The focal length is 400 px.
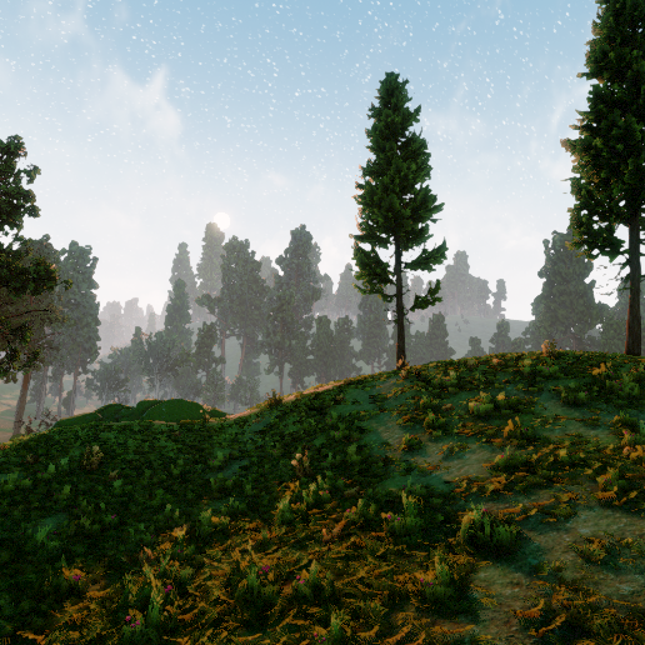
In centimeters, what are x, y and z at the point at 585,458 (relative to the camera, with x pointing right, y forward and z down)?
(466, 722, 240)

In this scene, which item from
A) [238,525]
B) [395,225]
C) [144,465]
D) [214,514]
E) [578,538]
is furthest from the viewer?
[395,225]

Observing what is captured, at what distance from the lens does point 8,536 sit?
7195 millimetres

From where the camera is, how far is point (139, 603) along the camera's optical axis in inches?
176

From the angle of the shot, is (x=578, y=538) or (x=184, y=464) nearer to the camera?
(x=578, y=538)

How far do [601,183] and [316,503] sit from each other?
1768cm

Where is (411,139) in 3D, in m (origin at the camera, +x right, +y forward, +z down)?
(4.84, 21.77, -9.95)

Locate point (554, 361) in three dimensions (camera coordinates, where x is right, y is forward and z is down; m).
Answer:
(7.26, 12.72, 1.23)

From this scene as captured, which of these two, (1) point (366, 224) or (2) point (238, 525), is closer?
(2) point (238, 525)

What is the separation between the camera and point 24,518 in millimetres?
8132

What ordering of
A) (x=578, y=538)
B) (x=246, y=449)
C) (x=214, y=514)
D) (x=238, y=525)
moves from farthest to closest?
(x=246, y=449) > (x=214, y=514) > (x=238, y=525) > (x=578, y=538)

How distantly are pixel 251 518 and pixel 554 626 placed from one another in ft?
20.4

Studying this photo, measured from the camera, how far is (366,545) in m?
5.58

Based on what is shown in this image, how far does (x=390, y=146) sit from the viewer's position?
67.8 feet

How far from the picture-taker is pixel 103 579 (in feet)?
19.0

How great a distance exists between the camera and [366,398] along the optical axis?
1540 centimetres

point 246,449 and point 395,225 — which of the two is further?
point 395,225

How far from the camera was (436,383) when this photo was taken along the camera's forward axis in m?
14.0

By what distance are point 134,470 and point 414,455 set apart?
8555mm

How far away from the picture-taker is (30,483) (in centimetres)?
979

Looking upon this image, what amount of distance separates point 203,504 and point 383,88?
2231cm

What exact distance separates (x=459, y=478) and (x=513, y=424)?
2998 millimetres

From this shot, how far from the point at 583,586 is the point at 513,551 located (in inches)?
38.3
